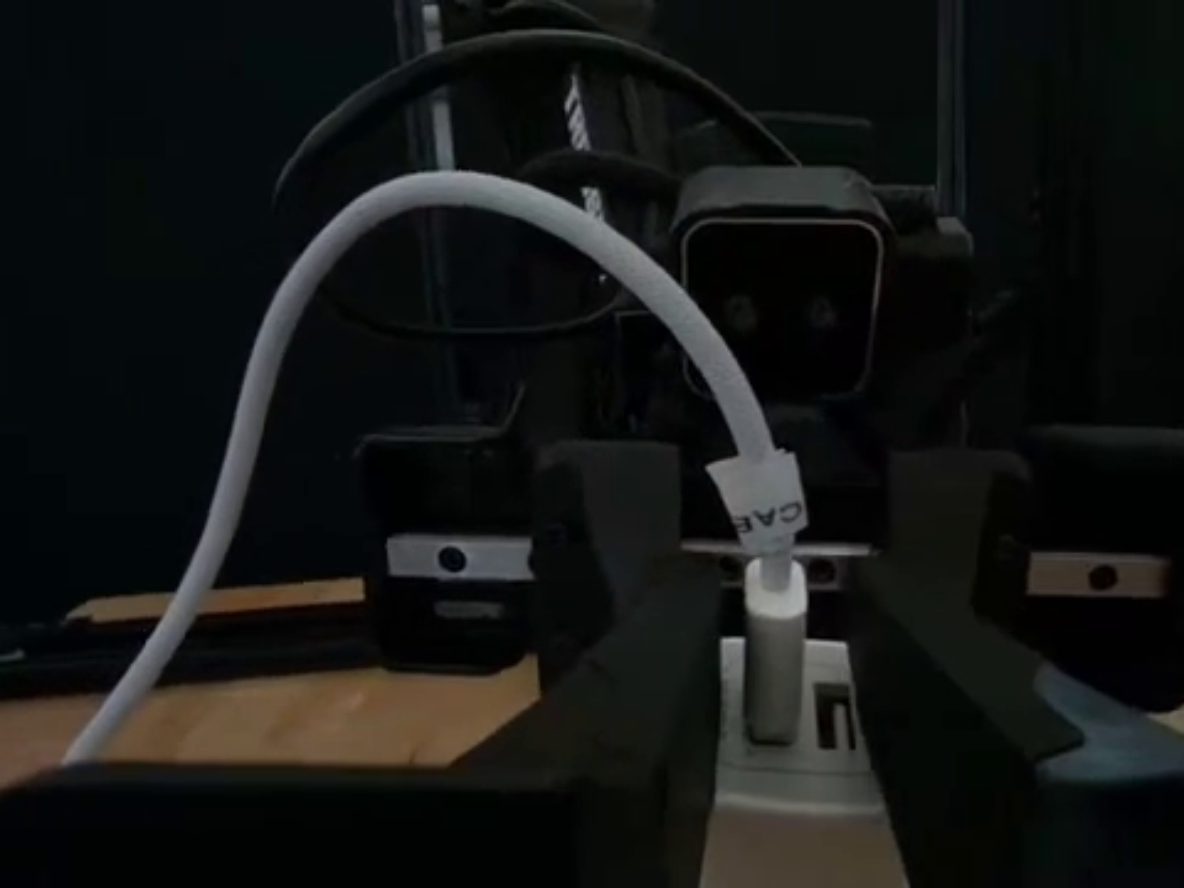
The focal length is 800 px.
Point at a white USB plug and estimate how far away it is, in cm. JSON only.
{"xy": [770, 647], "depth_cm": 10.0}
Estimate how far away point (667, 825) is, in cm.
6.0
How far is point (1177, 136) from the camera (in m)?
0.56
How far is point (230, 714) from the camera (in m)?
0.43
